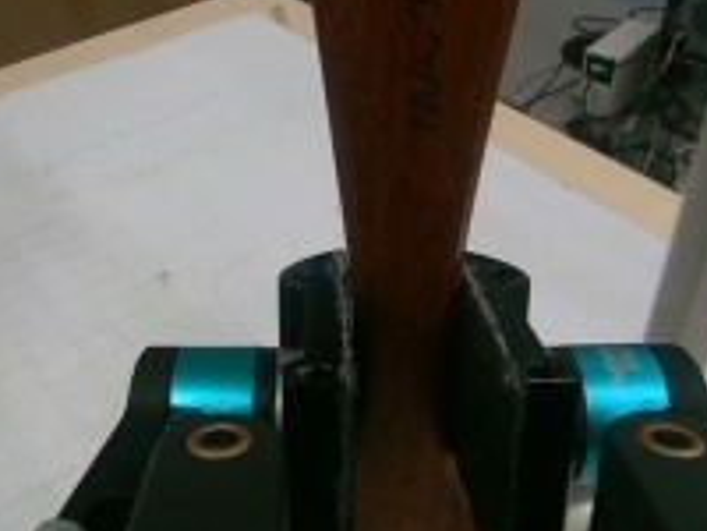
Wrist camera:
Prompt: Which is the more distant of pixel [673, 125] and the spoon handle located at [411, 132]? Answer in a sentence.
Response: Between pixel [673, 125] and the spoon handle located at [411, 132], the object deeper in the scene is pixel [673, 125].

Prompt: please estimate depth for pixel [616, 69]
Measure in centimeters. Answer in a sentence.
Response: In this image, the depth of pixel [616, 69] is roughly 173.8 cm.

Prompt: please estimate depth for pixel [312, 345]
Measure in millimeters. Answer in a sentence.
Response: Measured from the camera, pixel [312, 345] is 81 mm away.

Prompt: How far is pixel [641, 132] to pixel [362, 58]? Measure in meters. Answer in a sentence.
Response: The estimated distance from pixel [362, 58] to pixel [641, 132] is 1.839 m.

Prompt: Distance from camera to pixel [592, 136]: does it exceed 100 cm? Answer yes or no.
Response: Yes.

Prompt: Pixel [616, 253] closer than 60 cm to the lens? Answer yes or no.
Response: Yes.

